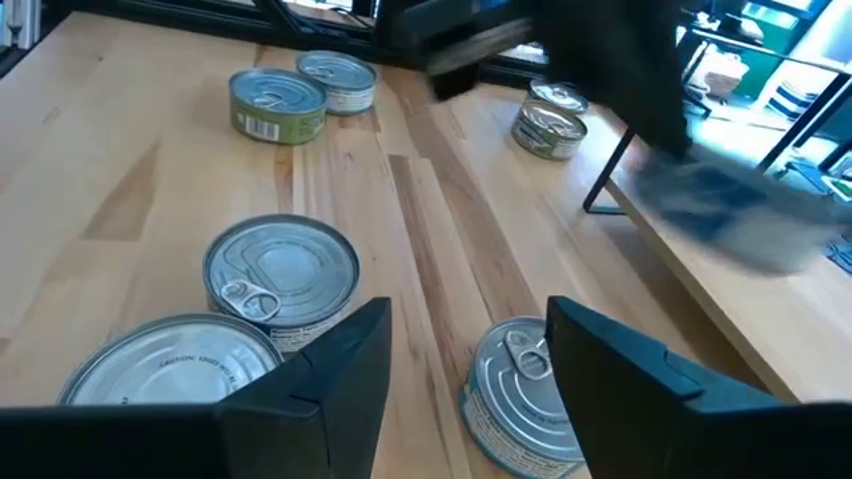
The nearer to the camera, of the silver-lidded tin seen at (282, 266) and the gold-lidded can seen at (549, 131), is the silver-lidded tin.
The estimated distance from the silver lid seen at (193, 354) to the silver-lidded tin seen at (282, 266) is 6.7 cm.
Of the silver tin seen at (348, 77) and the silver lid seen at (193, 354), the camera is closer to the silver lid.
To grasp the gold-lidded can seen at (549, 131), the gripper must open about 8.0 cm.
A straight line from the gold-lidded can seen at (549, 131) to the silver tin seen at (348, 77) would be 23.0 cm long.
